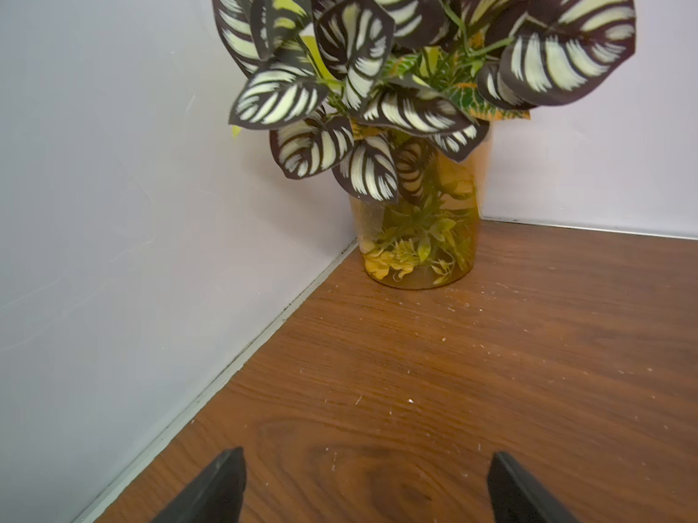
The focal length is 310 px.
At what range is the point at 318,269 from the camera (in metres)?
0.434

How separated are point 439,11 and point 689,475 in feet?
0.927

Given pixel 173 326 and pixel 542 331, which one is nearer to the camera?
pixel 542 331

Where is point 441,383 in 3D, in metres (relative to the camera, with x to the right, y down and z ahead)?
(0.076, 0.094, 0.242)

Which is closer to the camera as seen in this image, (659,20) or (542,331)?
(542,331)

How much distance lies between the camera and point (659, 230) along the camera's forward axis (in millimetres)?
369

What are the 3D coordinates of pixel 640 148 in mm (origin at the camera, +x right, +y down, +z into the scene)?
(349, -126, 360)

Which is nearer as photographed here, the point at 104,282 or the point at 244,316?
the point at 104,282

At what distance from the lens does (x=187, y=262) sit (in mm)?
299

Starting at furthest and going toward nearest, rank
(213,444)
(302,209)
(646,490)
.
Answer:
(302,209), (213,444), (646,490)

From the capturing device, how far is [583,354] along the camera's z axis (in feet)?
0.793

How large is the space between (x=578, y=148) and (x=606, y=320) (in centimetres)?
23.3

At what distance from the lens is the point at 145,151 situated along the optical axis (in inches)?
10.30

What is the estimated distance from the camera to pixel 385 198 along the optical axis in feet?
0.731

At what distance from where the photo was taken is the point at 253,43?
0.587 ft

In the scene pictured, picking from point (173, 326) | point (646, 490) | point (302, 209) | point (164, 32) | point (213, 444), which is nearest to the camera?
point (646, 490)

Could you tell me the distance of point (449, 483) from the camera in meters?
0.182

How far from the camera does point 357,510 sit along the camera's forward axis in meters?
0.179

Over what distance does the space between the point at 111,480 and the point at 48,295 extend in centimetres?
16.2

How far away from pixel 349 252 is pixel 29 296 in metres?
0.314

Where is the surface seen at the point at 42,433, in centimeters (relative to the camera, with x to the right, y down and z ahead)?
(-22.8, 11.9, 22.8)

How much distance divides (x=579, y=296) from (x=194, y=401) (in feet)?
1.297

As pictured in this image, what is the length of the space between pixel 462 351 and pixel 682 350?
0.170m
